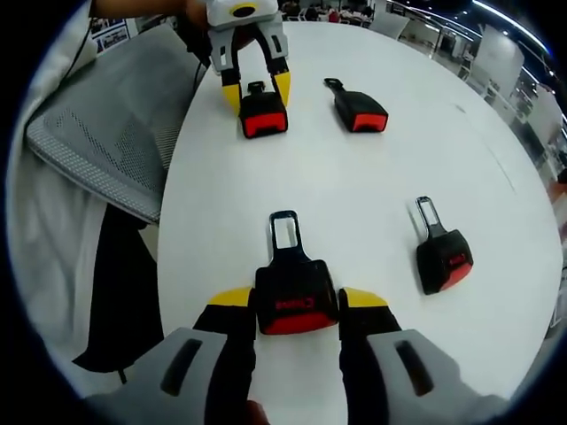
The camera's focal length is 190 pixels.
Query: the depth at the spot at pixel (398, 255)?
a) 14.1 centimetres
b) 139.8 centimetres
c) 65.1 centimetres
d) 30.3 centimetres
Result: a
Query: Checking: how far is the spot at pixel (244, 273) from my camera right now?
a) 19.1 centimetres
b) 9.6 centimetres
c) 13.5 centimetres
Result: c
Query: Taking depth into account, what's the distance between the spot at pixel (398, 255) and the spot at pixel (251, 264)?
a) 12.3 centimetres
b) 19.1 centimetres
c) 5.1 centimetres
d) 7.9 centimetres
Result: a
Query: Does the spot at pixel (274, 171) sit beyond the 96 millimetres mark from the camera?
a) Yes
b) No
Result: a
